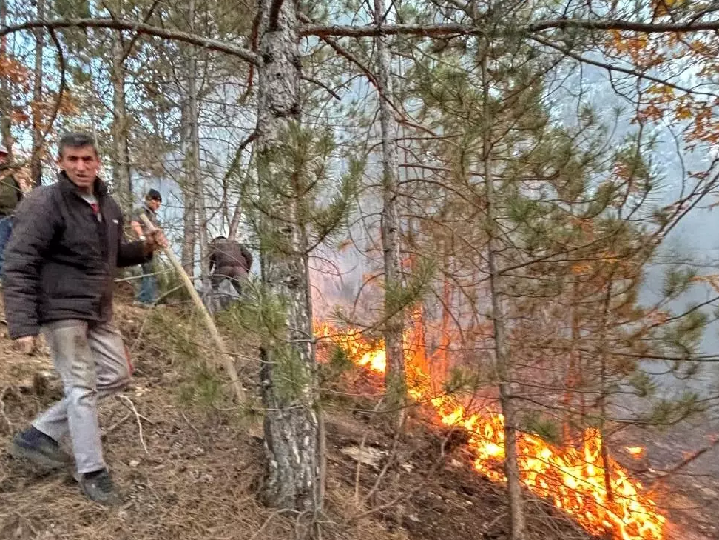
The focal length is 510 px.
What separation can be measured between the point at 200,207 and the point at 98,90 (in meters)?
2.23

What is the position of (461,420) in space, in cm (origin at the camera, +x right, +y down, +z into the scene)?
(73, 107, 361)

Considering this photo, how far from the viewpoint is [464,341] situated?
458 cm

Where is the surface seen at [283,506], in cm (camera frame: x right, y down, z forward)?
(-44, 136, 289)

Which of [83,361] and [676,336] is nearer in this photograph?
[83,361]

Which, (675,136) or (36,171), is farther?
(36,171)

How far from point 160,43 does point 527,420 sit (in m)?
6.08

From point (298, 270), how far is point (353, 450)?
264 centimetres

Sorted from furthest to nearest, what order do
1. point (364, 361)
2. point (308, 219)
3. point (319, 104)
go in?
point (319, 104) → point (364, 361) → point (308, 219)

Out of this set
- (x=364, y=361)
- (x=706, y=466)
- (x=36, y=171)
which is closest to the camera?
(x=364, y=361)

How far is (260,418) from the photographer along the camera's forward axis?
251cm

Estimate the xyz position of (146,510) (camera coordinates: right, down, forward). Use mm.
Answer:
(-1200, 1351, 2784)

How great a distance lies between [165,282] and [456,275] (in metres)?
2.35

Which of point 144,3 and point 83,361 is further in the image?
point 144,3

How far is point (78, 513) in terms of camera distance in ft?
8.67

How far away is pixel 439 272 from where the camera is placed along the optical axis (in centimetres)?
213

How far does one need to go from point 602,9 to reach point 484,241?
1717 millimetres

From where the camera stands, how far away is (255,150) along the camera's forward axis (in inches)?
111

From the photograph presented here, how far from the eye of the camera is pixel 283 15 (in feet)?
9.35

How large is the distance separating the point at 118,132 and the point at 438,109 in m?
3.99

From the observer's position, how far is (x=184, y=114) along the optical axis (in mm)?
7104

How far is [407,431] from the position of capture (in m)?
5.52

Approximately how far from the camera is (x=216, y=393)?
2.28 meters
